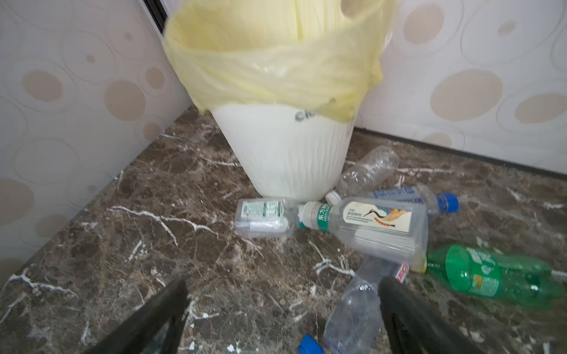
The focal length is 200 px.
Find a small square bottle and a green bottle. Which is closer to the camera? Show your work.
Small square bottle: pixel (264, 217), depth ≈ 34.4 cm
Green bottle: pixel (490, 273), depth ≈ 25.5 cm
Comparison: 25.5 < 34.4
Closer: green bottle
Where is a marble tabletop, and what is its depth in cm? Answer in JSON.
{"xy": [153, 244], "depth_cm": 41.1}
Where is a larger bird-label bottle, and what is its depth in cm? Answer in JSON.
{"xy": [368, 226], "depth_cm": 24.3}
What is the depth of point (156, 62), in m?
0.613
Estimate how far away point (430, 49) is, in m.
0.360
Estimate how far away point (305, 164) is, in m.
0.293
